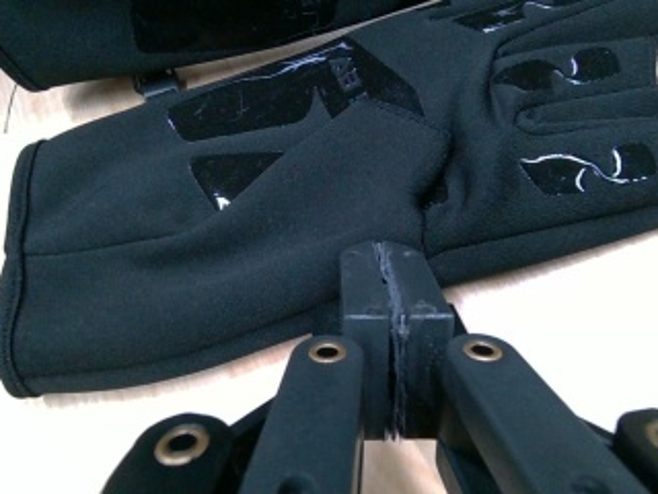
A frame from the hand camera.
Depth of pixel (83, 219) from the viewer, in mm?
Maybe 115 mm.
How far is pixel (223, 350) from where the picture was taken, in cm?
It's roughly 9.8 cm from the lens.
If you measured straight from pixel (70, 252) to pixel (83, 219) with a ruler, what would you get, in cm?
That's roughly 1.0 cm.
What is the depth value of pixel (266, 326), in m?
Estimated at 0.099 m.
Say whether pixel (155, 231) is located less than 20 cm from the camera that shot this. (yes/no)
Yes
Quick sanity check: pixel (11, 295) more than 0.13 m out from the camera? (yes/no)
No
